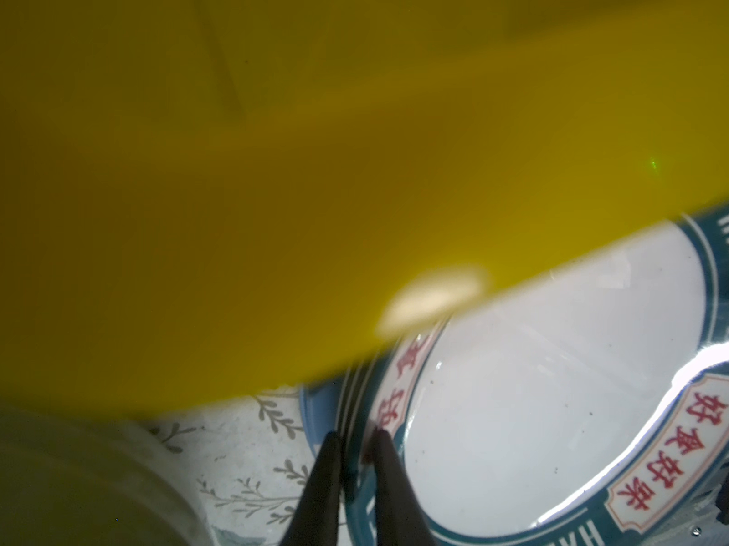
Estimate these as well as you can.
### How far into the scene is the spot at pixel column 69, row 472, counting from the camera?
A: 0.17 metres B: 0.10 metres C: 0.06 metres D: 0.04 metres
C

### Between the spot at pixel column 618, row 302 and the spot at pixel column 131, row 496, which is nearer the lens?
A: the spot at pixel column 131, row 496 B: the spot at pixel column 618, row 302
A

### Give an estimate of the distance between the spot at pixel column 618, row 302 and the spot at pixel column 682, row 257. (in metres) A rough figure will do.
0.03 metres

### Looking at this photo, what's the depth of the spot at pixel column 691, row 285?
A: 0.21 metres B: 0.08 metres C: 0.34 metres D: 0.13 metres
D

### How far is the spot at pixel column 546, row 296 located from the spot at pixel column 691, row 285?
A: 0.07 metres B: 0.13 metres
A

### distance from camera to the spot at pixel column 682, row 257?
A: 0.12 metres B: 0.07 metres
A

